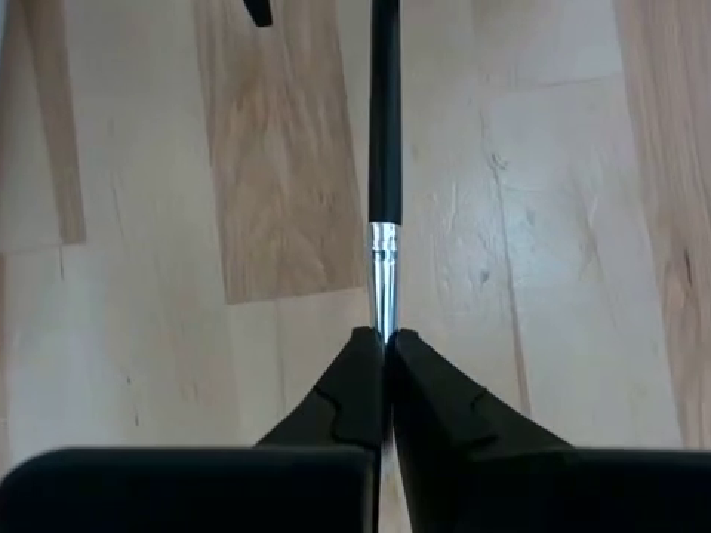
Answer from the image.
Input: Tell me the distance from the camera to the thin black paintbrush @ 382,120. Reply in plain English.
Output: The thin black paintbrush @ 382,120 appears at a camera distance of 10.7 centimeters.
Input: So how far away from us is point 105,108 in this picture? Reply in plain English.
Output: The camera is separated from point 105,108 by 15.5 centimeters.
Input: Checking: how far is point 565,190 from the thin black paintbrush @ 382,120? Reply in plain English.
Output: A straight line from point 565,190 to the thin black paintbrush @ 382,120 would be 7.5 centimeters long.
Input: Give me the direct distance from point 105,108 to point 267,253. Reply in plain English.
Output: Point 267,253 lies at a distance from point 105,108 of about 7.3 centimeters.
Input: From this vantage point, how far off is point 107,245? Reply in plain English.
Output: The depth of point 107,245 is 15.3 centimeters.
Input: How far does the camera sit from point 19,431? Reply in plain English.
Output: Point 19,431 lies at roughly 15.1 centimeters from the camera.
Input: How distant is point 19,431 from point 652,58? Reply in plain English.
Output: The vector from point 652,58 to point 19,431 has a length of 23.5 centimeters.
